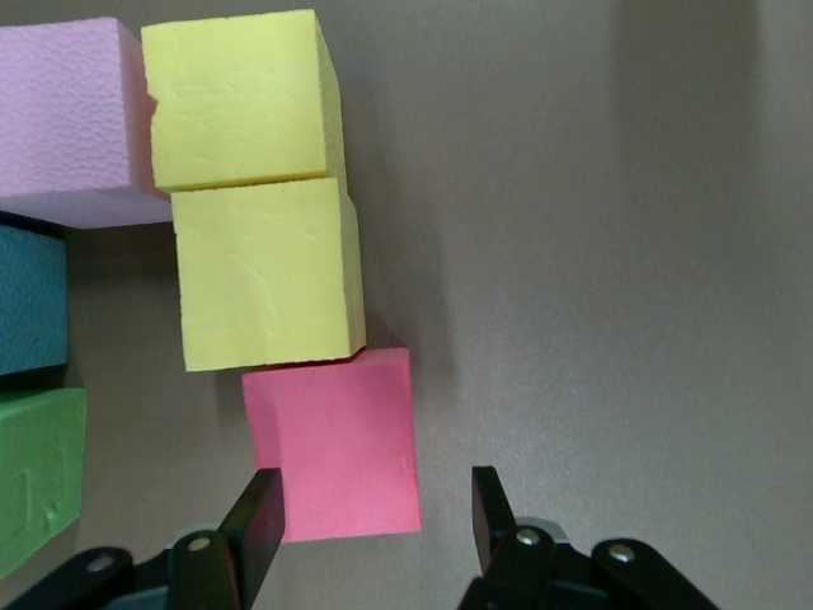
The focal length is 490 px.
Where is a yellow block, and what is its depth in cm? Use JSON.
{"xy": [269, 263], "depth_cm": 17.2}
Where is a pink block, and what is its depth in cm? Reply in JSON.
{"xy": [332, 425], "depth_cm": 16.9}
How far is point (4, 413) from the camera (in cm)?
17.9
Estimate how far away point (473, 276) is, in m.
0.23
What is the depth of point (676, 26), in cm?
23.5
